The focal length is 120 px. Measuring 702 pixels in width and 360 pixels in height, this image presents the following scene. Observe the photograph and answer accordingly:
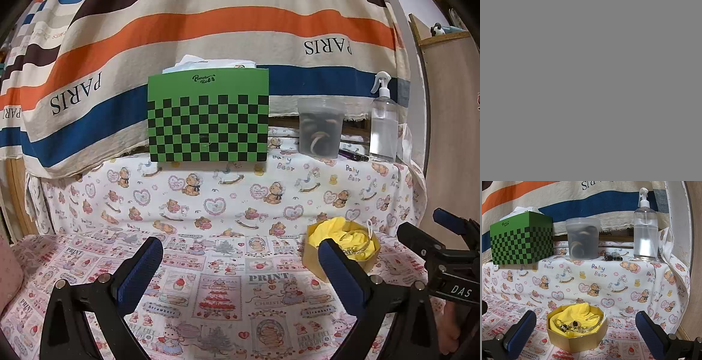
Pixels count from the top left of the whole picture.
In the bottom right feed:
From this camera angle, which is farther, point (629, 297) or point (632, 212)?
point (632, 212)

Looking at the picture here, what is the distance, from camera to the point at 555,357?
15.5 centimetres

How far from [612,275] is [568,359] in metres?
0.20

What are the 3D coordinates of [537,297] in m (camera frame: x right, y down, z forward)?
(-0.159, 0.076, 0.309)

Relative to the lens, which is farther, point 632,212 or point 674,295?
point 632,212

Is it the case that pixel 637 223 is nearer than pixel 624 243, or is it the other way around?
pixel 637 223

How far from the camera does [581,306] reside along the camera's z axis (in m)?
0.27

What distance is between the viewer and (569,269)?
28.0 centimetres

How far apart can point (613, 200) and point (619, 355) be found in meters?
0.37

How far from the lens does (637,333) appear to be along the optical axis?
0.23 meters

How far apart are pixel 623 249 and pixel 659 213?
6.46 inches

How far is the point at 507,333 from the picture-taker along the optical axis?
0.188 ft

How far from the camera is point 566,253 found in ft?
1.25

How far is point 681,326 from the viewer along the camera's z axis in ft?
0.76

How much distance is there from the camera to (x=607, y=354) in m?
0.16

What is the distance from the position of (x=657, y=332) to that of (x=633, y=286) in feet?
0.67

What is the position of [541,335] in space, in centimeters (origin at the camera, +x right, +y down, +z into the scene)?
(-10.8, 13.9, 20.6)
